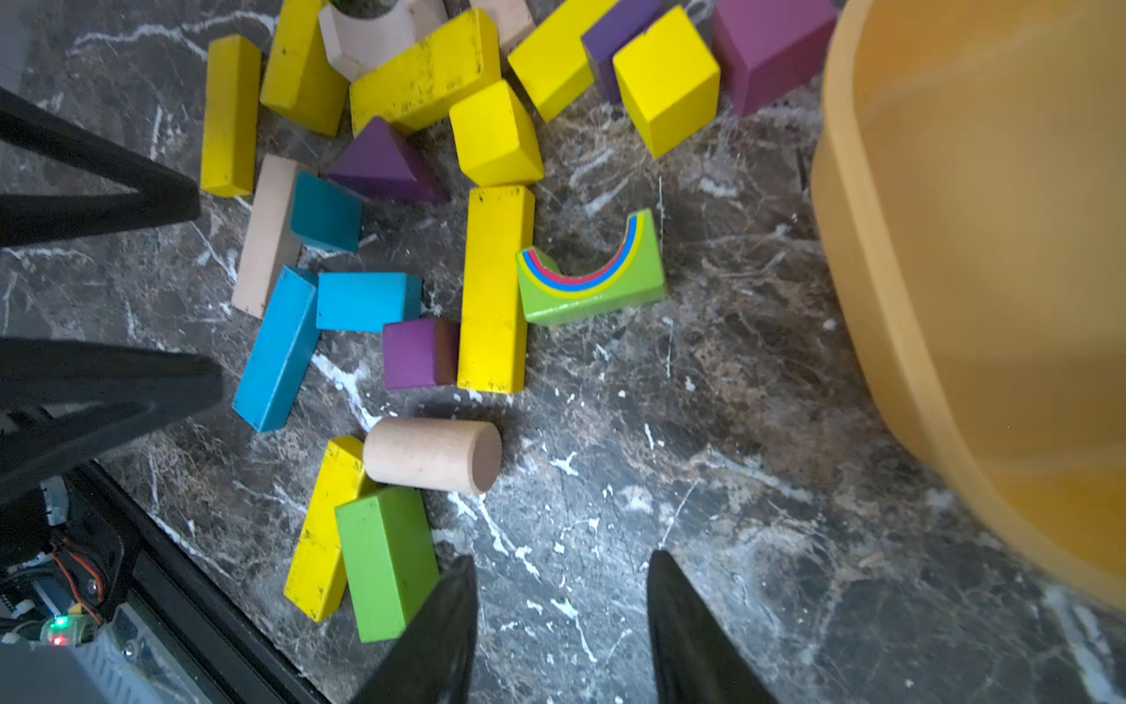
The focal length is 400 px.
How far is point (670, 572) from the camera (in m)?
0.084
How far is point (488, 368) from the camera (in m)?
0.184
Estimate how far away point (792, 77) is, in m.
0.152
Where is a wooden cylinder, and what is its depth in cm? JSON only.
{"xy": [424, 453], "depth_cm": 17.7}
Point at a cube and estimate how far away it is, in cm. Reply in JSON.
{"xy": [666, 67], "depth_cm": 14.8}
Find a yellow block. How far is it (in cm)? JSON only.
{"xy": [412, 91], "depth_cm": 19.6}
